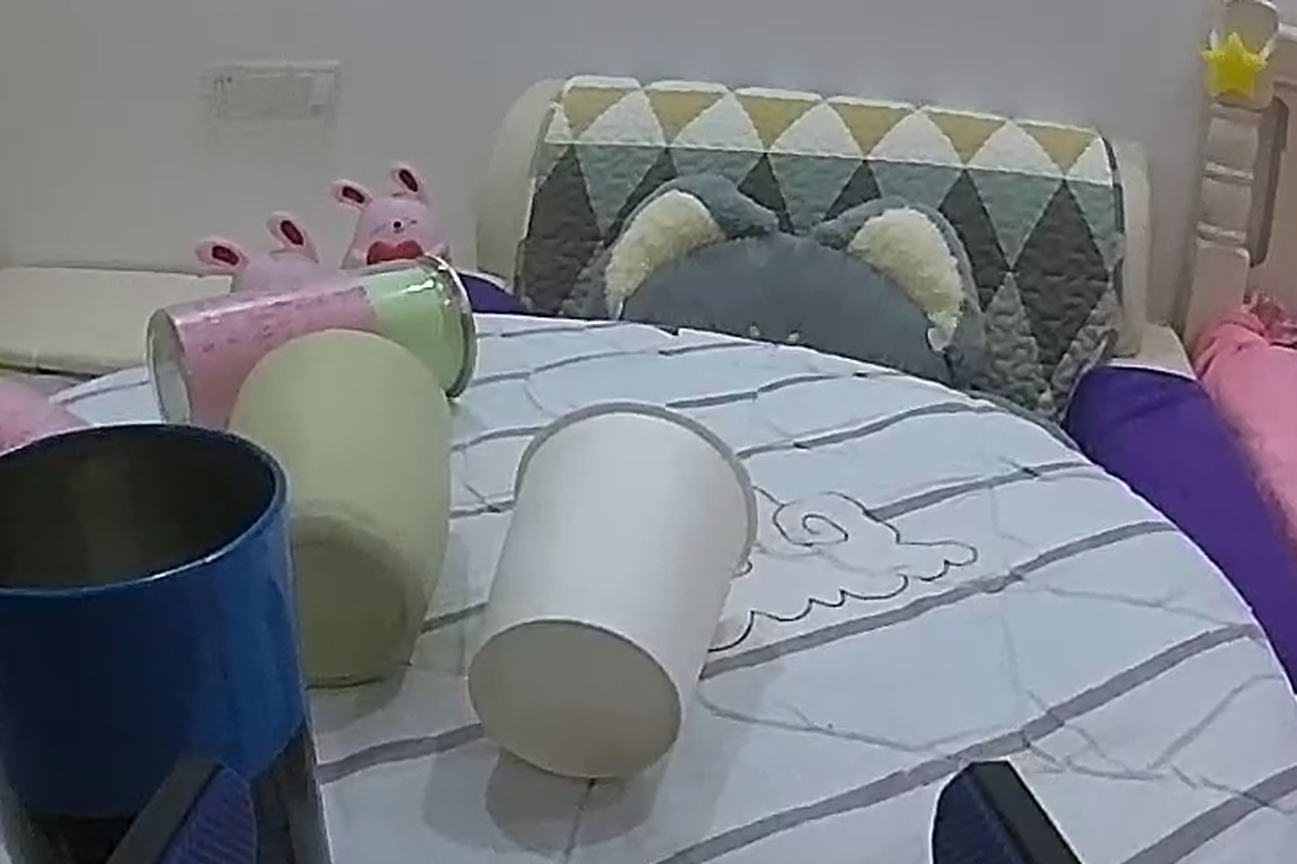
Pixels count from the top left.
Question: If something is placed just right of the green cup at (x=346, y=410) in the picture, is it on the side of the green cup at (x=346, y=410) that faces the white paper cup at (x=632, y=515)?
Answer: Yes.

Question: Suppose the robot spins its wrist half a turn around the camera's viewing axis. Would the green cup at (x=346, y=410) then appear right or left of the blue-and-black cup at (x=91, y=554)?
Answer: Left.

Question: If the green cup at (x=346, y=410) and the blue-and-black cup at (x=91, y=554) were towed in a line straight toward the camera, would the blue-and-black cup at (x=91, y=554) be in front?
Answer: Yes.

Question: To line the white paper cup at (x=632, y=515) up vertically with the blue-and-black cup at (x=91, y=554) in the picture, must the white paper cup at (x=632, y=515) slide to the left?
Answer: Yes.

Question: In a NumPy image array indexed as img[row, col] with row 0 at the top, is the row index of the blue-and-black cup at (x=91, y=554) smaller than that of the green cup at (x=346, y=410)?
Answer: No.

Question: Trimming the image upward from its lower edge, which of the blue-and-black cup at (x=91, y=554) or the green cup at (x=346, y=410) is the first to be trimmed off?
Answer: The blue-and-black cup.

